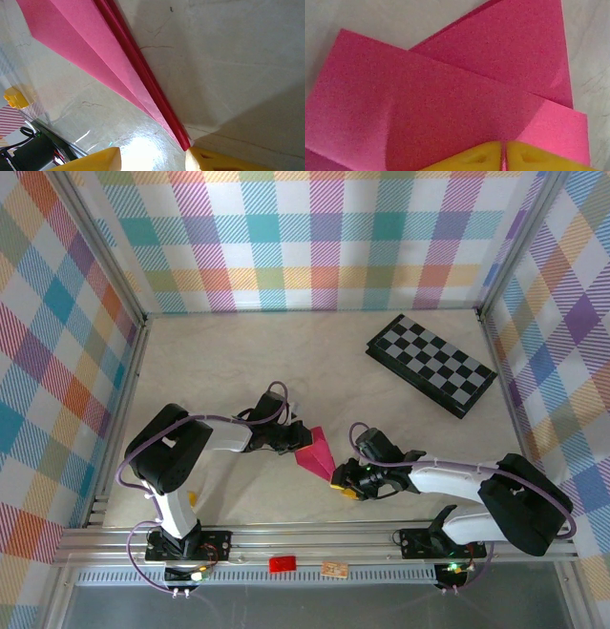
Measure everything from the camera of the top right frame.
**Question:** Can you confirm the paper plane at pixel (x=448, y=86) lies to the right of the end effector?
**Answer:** No

